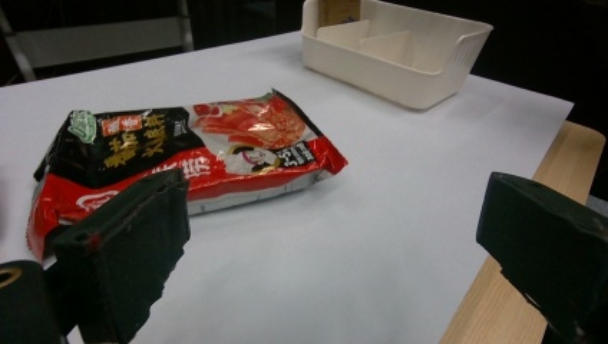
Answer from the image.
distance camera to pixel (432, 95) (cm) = 37.3
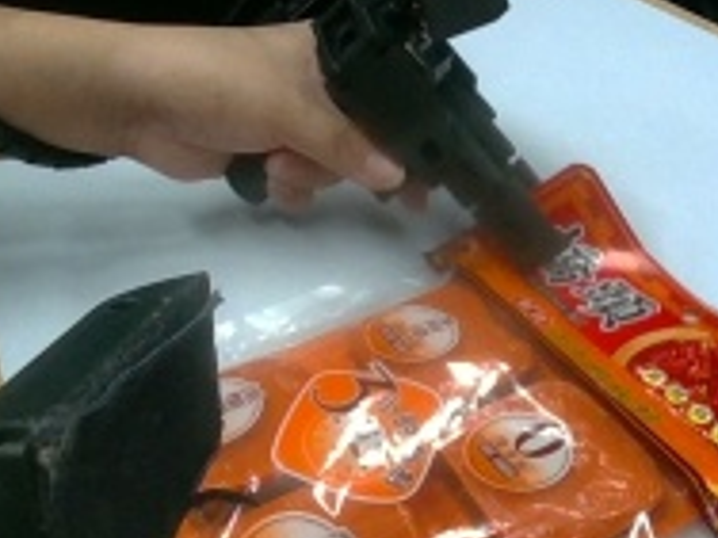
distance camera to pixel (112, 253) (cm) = 40.9
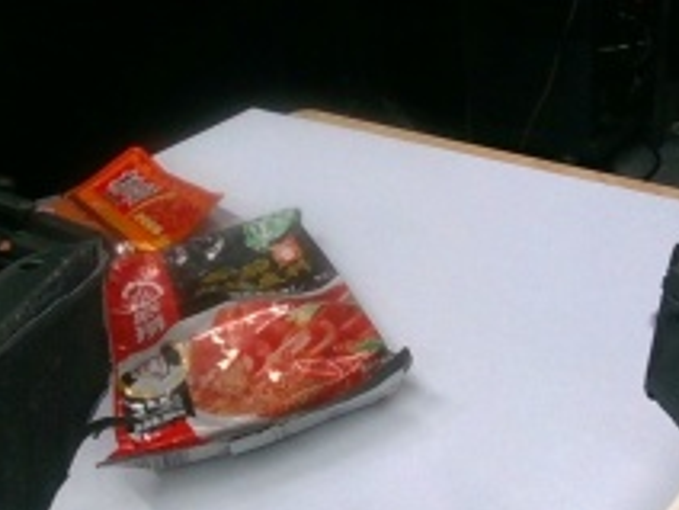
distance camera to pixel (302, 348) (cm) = 35.1
